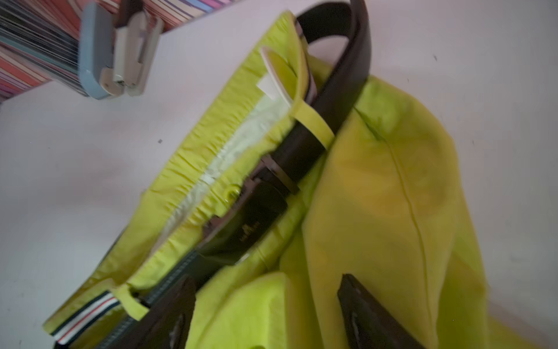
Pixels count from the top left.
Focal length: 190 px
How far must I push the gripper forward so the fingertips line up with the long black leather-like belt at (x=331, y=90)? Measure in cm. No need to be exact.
Roughly 10 centimetres
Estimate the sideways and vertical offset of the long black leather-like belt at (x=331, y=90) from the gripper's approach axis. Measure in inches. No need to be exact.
Right by 2 inches, up by 3 inches
